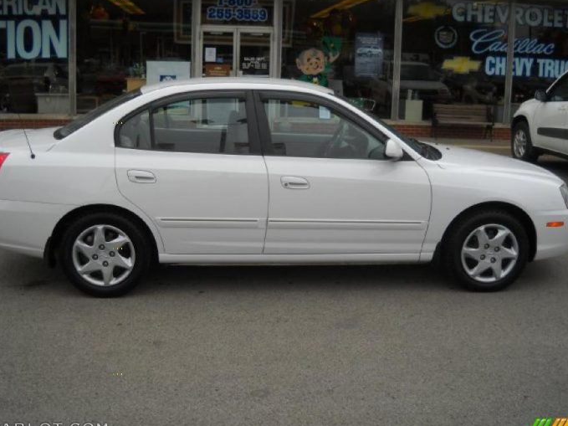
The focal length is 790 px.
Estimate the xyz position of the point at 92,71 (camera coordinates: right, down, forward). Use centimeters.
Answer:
(-380, -281, 1570)

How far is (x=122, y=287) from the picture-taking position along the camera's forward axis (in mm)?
5812

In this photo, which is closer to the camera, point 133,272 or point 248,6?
point 133,272

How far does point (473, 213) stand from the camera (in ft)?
19.9

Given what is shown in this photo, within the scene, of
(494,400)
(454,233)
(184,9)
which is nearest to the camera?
(494,400)

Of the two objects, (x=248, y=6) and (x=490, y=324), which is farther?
(x=248, y=6)

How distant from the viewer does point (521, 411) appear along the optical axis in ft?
13.7

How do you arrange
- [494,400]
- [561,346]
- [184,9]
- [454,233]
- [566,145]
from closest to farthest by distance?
[494,400]
[561,346]
[454,233]
[566,145]
[184,9]

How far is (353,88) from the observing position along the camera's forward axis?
639 inches

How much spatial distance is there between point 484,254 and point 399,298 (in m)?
0.74

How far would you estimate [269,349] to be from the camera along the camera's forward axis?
4.98 metres

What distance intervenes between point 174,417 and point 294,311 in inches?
72.1

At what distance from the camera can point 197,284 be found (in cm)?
631

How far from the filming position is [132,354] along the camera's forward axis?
485 cm

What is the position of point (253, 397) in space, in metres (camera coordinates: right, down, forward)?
(-0.17, 0.99, 4.28)

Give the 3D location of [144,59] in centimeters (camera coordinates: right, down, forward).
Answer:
(-277, -304, 1569)

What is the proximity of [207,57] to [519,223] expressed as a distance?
1071cm

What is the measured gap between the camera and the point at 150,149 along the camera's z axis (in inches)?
230

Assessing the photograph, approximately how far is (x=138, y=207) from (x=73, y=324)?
37.0 inches

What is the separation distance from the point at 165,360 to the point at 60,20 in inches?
479

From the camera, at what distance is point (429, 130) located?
16219 millimetres

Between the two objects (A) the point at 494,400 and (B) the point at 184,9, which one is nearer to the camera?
(A) the point at 494,400

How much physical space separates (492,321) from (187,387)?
7.62 feet
